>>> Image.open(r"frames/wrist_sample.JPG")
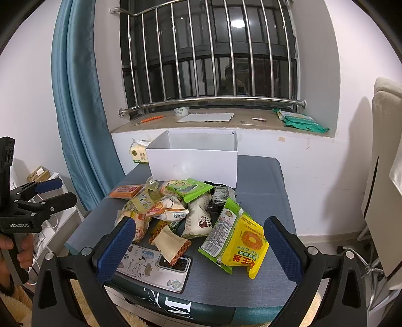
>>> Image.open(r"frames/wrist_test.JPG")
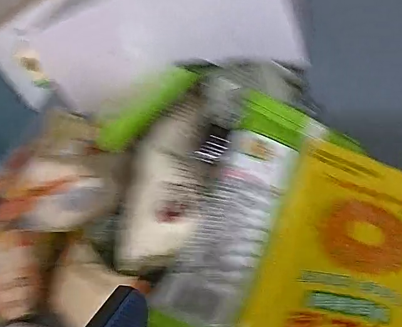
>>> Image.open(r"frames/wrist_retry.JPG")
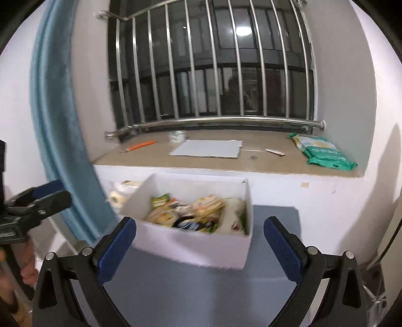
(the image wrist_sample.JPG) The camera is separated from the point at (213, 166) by 42.5 centimetres.
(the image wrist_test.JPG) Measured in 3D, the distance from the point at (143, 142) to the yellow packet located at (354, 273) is 14.7 centimetres.
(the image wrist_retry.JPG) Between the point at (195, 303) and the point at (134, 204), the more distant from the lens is the point at (134, 204).
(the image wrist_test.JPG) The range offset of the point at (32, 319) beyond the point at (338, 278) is 10.1 centimetres.
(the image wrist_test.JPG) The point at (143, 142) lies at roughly 24.1 centimetres from the camera.
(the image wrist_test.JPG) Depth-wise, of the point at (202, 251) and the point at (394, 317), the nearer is the point at (394, 317).
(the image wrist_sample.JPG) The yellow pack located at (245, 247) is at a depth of 24.9 centimetres.
